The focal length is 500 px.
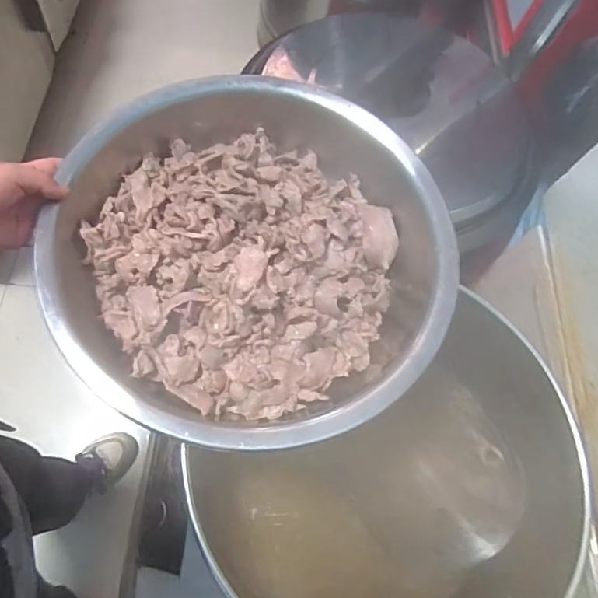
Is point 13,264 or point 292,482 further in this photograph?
point 13,264

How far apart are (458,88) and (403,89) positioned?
0.798 ft

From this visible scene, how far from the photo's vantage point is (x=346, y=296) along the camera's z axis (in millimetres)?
480

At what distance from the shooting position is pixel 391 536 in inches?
23.86

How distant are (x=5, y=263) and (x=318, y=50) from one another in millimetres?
1069

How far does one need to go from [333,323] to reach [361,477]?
261mm

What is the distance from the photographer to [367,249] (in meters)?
0.518

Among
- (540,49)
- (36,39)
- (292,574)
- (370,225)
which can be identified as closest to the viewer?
(370,225)

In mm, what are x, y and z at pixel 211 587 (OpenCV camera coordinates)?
(-147, 458, 827)

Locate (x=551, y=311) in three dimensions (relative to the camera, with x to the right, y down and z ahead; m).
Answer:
(0.318, 0.012, 0.684)

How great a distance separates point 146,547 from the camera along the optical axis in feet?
2.459

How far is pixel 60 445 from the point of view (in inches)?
52.37

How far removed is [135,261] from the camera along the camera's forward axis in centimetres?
46.9

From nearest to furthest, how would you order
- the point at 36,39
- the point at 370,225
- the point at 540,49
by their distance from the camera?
the point at 370,225 → the point at 540,49 → the point at 36,39

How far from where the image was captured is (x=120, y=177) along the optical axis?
0.519 metres

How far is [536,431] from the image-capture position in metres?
0.599

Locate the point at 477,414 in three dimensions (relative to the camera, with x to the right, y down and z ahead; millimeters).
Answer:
(204, 133, 629)

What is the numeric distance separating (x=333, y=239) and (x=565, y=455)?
0.345 metres

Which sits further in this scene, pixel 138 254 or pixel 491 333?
pixel 491 333

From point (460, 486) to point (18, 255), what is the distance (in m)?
1.252

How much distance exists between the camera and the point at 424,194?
49.0cm

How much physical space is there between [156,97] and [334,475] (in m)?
0.503

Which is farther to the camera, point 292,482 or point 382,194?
point 292,482
